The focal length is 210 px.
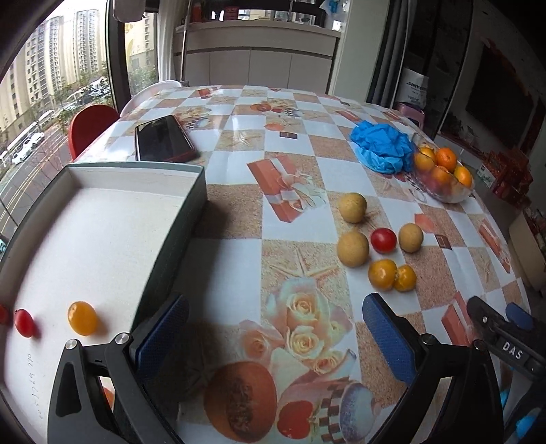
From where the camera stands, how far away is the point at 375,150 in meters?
0.25

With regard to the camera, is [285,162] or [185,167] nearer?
[185,167]

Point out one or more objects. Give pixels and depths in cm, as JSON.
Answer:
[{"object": "red cherry tomato", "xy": [383, 241], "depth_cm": 15.4}, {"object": "shallow grey-walled white-floored tray", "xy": [102, 218], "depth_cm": 15.1}, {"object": "checkered floral-print tablecloth", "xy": [235, 246], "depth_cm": 15.5}, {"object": "red case", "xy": [163, 139], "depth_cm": 23.5}]

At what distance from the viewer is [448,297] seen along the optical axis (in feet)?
0.46

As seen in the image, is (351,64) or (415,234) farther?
(351,64)

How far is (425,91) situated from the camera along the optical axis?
105.8 centimetres

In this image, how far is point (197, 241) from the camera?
15.4 cm

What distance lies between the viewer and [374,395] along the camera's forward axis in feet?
0.31

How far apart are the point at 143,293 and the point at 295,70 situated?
5.249ft

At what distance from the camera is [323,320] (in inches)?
4.98

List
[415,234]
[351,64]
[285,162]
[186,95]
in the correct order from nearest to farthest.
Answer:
[415,234], [285,162], [186,95], [351,64]

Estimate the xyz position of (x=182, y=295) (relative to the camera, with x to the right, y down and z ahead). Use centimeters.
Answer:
(-4.9, 3.3, 10.1)

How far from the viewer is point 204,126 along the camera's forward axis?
11.10 inches

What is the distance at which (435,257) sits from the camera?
16.8cm

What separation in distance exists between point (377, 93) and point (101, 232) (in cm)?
167.1

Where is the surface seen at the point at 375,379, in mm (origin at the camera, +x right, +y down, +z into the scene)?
(65, 95, 101)

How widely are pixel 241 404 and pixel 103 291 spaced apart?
12.2cm

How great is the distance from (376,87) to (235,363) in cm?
166.9
